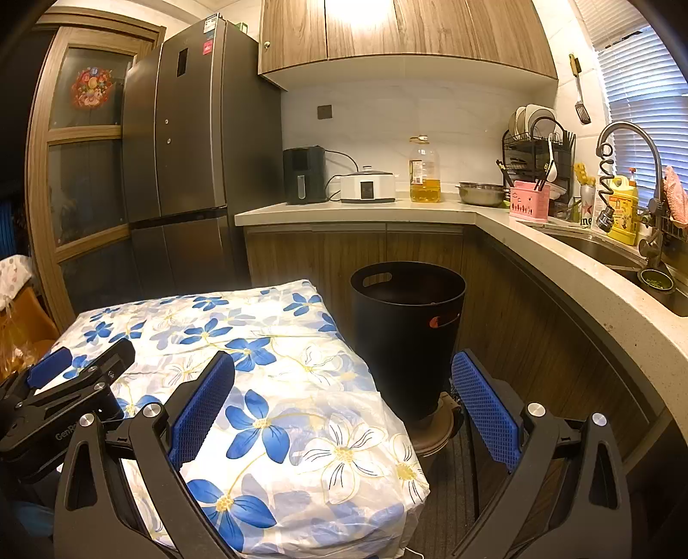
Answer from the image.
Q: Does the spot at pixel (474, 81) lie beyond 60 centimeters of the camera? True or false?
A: True.
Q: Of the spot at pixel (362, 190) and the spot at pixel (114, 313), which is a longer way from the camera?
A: spot at pixel (362, 190)
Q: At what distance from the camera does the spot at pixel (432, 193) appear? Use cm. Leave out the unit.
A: 118.8
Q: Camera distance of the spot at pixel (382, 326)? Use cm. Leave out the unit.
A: 42.3
